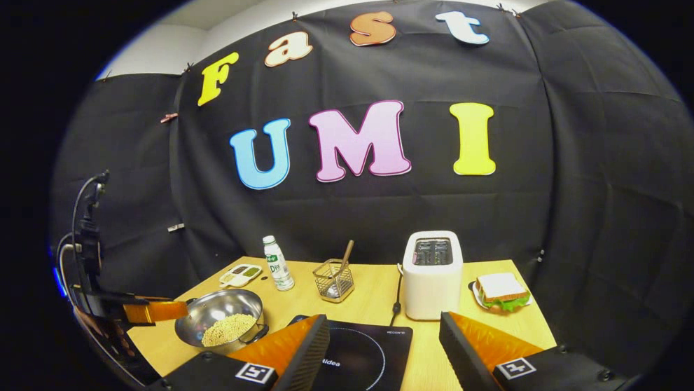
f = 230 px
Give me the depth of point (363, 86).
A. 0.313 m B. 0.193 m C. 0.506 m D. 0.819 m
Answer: D
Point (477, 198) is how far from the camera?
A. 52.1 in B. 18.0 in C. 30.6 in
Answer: C
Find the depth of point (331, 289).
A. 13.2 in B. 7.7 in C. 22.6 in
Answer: C
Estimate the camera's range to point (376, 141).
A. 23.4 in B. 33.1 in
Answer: B
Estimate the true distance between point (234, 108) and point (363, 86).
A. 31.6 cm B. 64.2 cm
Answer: B
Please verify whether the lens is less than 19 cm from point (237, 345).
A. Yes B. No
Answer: B
